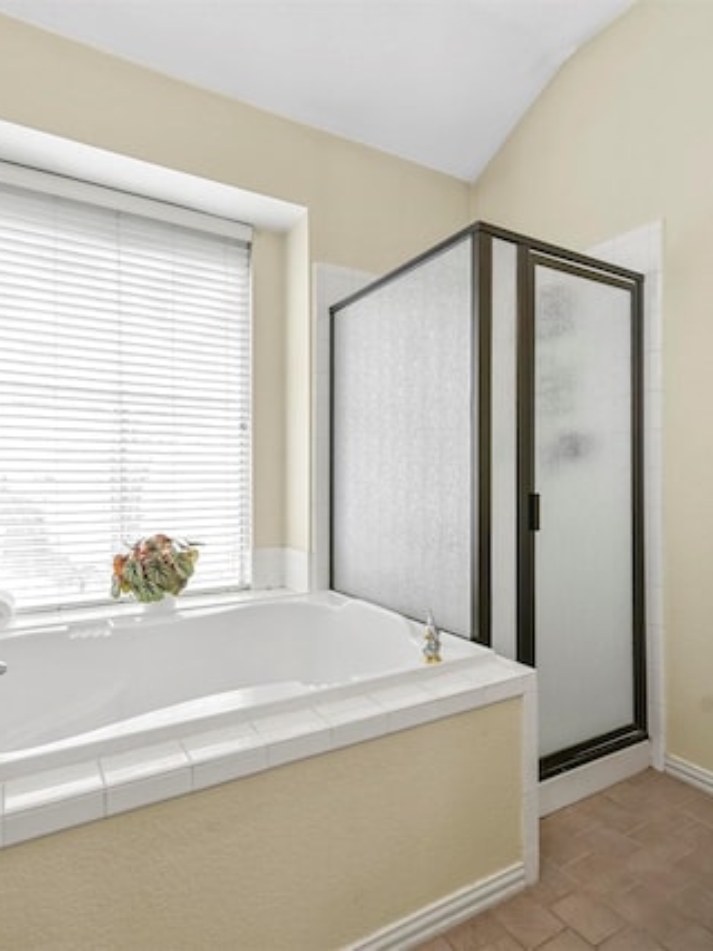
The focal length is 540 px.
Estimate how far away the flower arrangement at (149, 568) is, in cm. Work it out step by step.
Endpoints: (111, 563), (198, 563)
Real size ≈ 34.9 cm
Size in the image = 198 − 111 = 87 px
Distance from the camera = focal length × real size ÷ size in the image = 540 × 34.9 ÷ 87 = 216.6 cm
